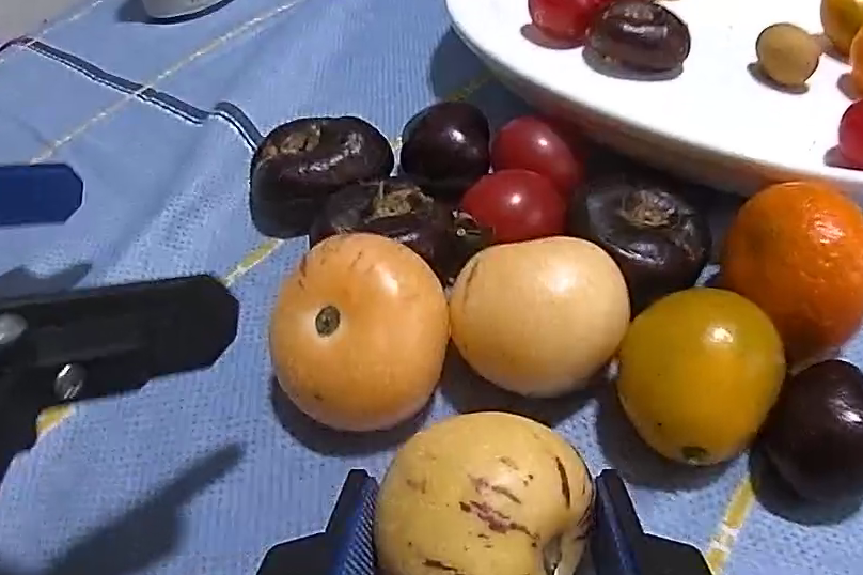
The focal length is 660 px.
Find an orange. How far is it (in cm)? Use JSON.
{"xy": [800, 252], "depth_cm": 14.2}
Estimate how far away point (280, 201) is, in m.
0.19
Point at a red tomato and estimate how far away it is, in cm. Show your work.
Location: (515, 204)
Edges: (460, 205), (565, 205)
Apparent span = 565 - 460 = 105 px
Actual span ≈ 2.8 cm
Depth = focal length · actual span / apparent span = 660 · 2.8 / 105 = 17.6 cm
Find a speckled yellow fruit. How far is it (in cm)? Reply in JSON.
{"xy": [485, 498], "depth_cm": 10.2}
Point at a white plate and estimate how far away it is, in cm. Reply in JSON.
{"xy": [758, 122], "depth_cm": 22.8}
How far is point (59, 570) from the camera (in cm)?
12.2
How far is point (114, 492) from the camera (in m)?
0.14
